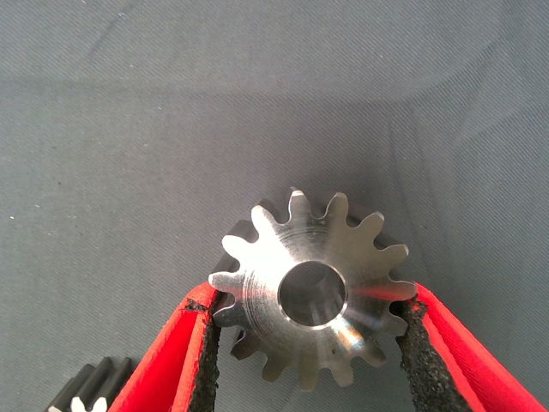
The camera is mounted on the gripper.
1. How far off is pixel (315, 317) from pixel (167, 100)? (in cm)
9.2 centimeters
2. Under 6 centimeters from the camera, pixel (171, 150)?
no
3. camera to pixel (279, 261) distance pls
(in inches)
3.0 inches
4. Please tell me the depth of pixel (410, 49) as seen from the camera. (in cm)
12.5 centimeters
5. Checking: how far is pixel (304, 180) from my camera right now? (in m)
0.126 meters
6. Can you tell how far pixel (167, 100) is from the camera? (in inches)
4.8 inches
